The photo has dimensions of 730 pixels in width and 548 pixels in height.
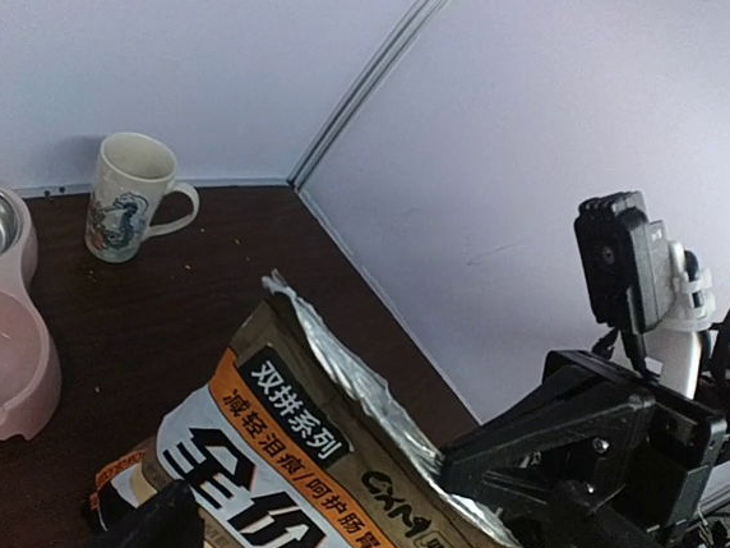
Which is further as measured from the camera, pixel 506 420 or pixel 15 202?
pixel 15 202

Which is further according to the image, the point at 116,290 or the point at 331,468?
the point at 116,290

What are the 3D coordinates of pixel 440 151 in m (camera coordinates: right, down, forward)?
(0.134, -0.218, 0.735)

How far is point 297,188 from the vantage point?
0.899m

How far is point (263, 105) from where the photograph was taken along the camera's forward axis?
0.676m

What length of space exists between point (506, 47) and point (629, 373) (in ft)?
2.140

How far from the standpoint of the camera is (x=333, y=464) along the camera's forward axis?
0.167 m

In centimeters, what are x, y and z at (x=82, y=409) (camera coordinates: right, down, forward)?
(-27.2, 12.7, 33.7)

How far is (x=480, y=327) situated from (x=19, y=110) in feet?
2.540

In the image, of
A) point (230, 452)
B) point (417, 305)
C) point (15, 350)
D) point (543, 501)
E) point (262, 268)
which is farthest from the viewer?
point (417, 305)

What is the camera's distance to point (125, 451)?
0.338 meters

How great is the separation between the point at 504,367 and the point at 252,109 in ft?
2.039

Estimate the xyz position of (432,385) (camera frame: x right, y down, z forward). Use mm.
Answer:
(112, 185, 696)

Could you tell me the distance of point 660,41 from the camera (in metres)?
0.496

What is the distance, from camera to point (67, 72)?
389 mm

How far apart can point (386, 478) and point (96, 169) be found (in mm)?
432

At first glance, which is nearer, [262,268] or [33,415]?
[33,415]

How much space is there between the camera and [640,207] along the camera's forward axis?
0.140m

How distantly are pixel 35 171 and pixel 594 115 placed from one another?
0.819 m

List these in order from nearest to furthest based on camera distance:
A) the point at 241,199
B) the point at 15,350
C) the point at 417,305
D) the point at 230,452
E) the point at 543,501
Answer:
1. the point at 543,501
2. the point at 230,452
3. the point at 15,350
4. the point at 241,199
5. the point at 417,305

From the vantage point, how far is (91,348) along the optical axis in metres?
0.384

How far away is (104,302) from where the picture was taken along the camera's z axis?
0.430 metres

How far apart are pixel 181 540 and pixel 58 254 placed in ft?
1.572
